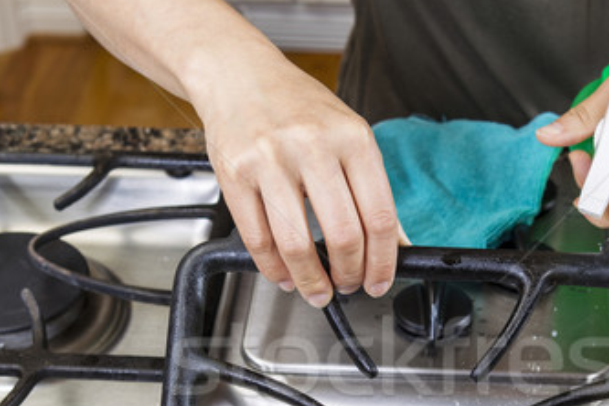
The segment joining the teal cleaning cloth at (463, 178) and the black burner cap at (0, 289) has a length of 300 mm.
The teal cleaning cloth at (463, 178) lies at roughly 1075 mm from the camera.
